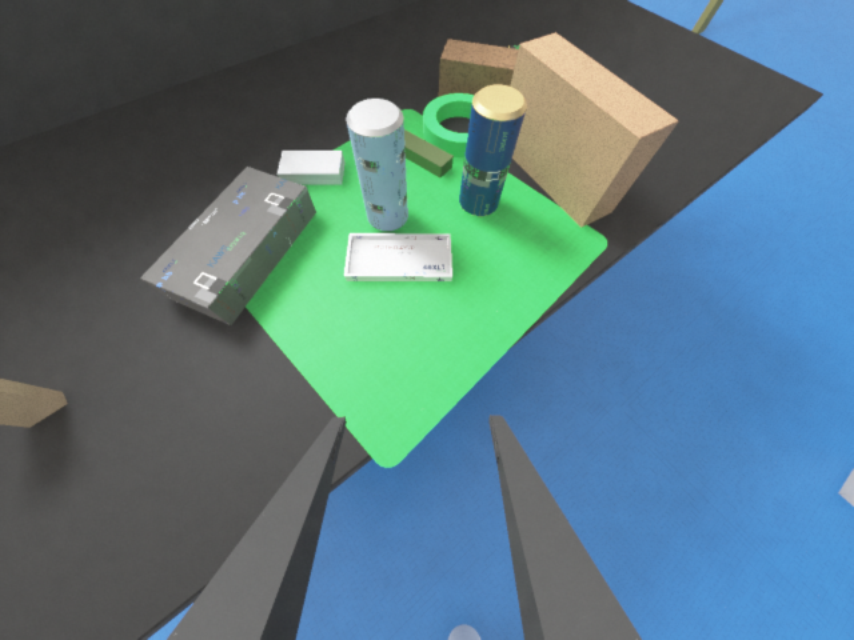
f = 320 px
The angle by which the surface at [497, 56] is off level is 0 degrees.
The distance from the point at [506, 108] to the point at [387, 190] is 13.8 centimeters.
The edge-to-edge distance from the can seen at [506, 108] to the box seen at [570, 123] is 6.7 centimeters.
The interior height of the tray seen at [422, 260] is 0.8 centimeters.
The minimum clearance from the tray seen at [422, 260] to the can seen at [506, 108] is 4.7 centimeters.
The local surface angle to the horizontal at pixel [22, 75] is 90 degrees.
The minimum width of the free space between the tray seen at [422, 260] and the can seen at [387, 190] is 0.9 centimeters.
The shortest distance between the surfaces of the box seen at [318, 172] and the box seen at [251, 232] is 2.3 centimeters.
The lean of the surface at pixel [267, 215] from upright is 90 degrees.
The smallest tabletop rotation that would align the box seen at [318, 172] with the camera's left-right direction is 1 degree.
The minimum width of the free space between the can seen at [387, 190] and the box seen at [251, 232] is 6.7 centimeters.
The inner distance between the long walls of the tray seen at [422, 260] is 5.6 centimeters.
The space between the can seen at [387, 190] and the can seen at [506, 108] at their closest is 6.9 centimeters.
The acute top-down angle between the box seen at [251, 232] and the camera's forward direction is 21 degrees.
